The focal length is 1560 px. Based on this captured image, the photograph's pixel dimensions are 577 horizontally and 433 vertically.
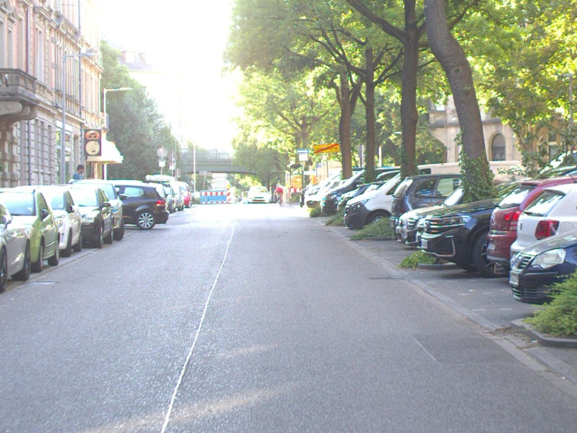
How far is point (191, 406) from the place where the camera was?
1072 centimetres

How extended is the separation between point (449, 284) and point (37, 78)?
33651 mm

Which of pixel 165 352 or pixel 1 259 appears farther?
pixel 1 259

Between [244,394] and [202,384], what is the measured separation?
0.64 metres

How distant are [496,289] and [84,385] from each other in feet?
34.5

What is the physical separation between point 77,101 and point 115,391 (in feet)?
209

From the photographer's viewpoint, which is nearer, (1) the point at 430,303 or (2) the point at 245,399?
(2) the point at 245,399

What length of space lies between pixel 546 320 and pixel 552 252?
2032 mm

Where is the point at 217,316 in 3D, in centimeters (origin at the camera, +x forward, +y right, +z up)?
(1774, -80, -113)

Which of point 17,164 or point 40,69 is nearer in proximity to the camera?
point 17,164

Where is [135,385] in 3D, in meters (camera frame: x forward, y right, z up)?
(11.92, -1.16, -1.27)

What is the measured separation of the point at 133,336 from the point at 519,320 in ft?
14.2

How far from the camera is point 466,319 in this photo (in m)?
17.5

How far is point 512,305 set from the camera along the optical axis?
760 inches

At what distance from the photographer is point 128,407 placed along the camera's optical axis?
1083 cm

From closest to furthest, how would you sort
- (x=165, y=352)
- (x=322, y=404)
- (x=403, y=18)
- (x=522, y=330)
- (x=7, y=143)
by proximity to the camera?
1. (x=322, y=404)
2. (x=165, y=352)
3. (x=522, y=330)
4. (x=403, y=18)
5. (x=7, y=143)

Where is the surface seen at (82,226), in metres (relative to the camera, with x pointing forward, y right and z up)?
(32.93, -4.32, -0.22)

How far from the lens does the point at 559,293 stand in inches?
583

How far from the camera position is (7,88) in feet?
173

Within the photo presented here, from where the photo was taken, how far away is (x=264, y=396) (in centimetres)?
1130

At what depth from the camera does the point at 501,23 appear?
48.5 meters

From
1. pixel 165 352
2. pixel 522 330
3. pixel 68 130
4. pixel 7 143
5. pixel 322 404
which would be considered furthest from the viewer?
pixel 68 130

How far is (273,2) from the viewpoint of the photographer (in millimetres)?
49649
